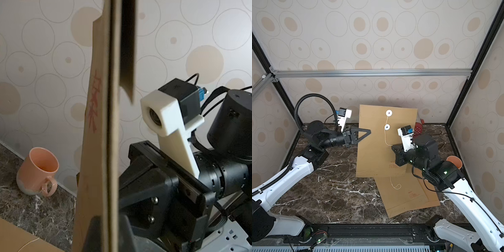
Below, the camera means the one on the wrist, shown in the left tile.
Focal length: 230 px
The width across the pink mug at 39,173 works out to 0.104 m.
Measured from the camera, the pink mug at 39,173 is 0.585 m away.
